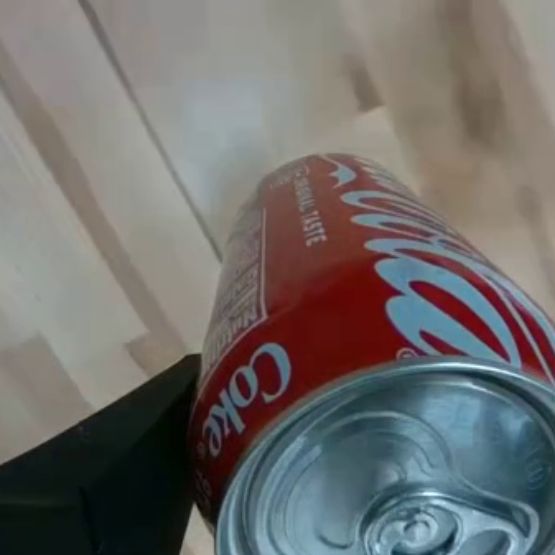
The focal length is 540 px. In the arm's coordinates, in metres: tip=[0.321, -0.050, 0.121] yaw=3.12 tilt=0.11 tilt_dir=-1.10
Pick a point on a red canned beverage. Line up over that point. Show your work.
Red canned beverage: pixel (397, 453)
Going straight down, the gripper lands at: (388, 383)
Offset right in the picture ~ 0.000 m
Offset up in the picture ~ 0.004 m
Picture right, in the arm's axes = (cos(yaw), sin(yaw)) = (cos(3.12), sin(3.12)) = (-1.000, 0.022)
Picture up, in the arm's axes = (-sin(yaw), cos(yaw)) = (-0.022, -1.000)
Move = offset right * picture right + offset up * picture up = 0.000 * (-1.000, 0.022) + 0.004 * (-0.022, -1.000) = (0.000, -0.004) m
Target = tip + move = (0.321, -0.050) + (0.000, -0.004) = (0.321, -0.054) m
Distance to move = sqrt(0.000**2 + (-0.004)**2) = 0.004 m
Lined up before the move (within 0.02 m)? 0.004 < 0.02, so yes
